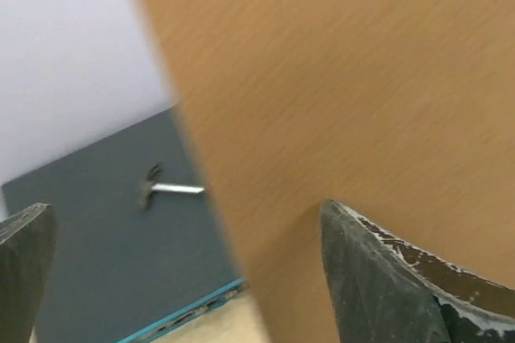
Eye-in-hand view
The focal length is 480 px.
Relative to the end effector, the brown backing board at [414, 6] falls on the right.
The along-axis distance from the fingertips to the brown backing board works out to 3 centimetres.
